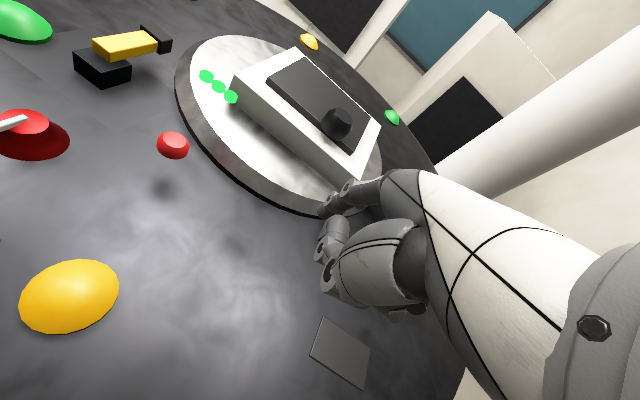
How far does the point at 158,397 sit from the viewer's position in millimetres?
250

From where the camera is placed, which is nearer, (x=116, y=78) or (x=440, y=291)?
(x=440, y=291)

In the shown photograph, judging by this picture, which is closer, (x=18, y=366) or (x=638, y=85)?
(x=18, y=366)

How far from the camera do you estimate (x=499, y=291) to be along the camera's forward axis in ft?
0.17

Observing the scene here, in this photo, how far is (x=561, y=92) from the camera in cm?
83.4

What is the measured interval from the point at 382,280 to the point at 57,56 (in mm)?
534

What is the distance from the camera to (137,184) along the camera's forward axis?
0.34 m

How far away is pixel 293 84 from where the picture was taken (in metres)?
0.50

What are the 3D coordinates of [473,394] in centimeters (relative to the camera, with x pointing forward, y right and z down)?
(175.0, 104.5, 132.4)

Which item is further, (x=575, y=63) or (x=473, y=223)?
(x=575, y=63)

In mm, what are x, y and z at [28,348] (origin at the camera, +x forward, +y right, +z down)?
(221, -250, 127)

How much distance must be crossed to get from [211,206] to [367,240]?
0.34 metres

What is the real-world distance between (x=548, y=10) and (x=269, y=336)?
3523 millimetres

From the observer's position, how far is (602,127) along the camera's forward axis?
787 millimetres

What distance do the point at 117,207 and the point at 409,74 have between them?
11.072 feet

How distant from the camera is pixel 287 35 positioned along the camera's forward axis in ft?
2.70

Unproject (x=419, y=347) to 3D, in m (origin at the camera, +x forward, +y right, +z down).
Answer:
(0.470, 0.182, 0.269)

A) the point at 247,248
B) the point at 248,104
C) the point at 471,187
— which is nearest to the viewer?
the point at 247,248

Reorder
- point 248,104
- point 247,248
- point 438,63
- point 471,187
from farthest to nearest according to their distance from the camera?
point 438,63 > point 471,187 > point 248,104 > point 247,248

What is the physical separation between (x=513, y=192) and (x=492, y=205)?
321.6 centimetres

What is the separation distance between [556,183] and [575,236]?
63.6cm

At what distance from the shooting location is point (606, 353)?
0.121 feet

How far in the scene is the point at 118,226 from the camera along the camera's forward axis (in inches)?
11.91
